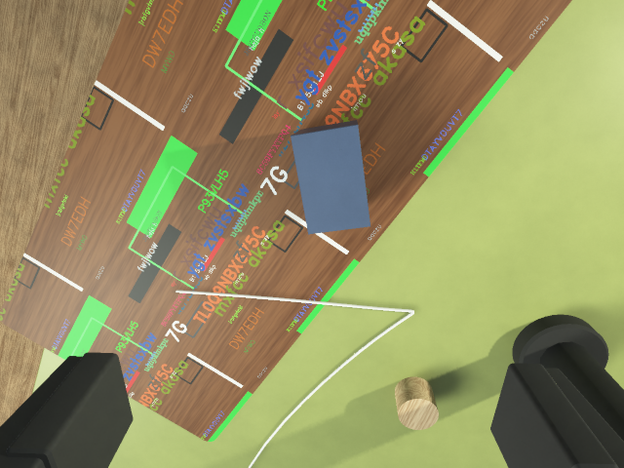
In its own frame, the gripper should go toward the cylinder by 4.4 inches to the right and 11.1 inches down.
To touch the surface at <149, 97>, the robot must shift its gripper 6.6 inches to the left, 1.5 inches up and 13.2 inches forward.
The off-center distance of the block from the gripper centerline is 0.5 inches to the right.
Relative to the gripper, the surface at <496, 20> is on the right.
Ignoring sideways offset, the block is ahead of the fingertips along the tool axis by 9.7 inches.
